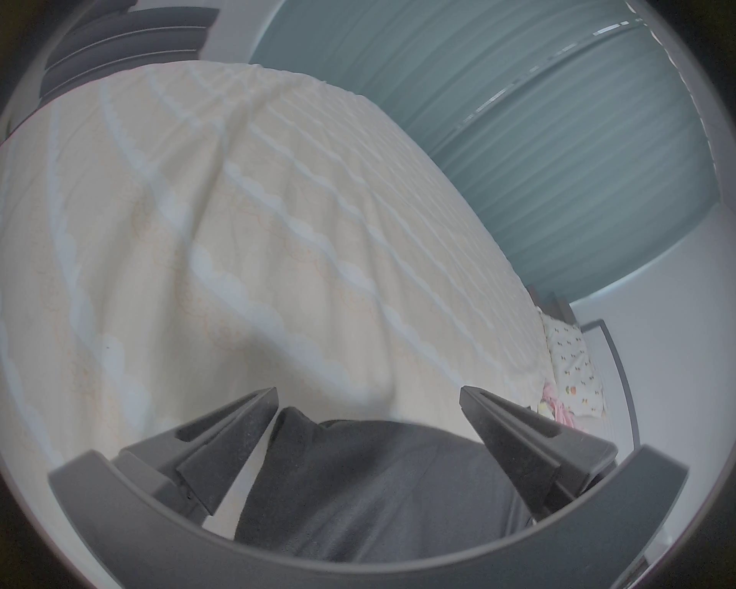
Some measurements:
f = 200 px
(1) what depth is the spot at [547, 233] at
In cm, please.
Solution: 105.5
(2) depth check: the spot at [339, 140] vs the spot at [365, 473], which is farther
Solution: spot at [339, 140]
(3) The spot at [196, 405] and the spot at [240, 279]: distance? In cm, please.
Solution: 7.4
(4) Looking at this photo, what's the depth of the spot at [270, 456]? In cm, please.
Solution: 7.4
(5) Which is more close to camera, the spot at [548, 311] or the spot at [196, 405]?
Solution: spot at [196, 405]
(6) What's the distance from my viewpoint to the spot at [240, 279]? In cm, please.
Solution: 10.8
(7) Using depth, how far is the spot at [547, 233] from the spot at [365, 473]? In cm, please.
Solution: 166.7
(8) In three-dimensional space, how far apart are the spot at [339, 140] and the spot at [548, 311]? In cm, please.
Solution: 190.0
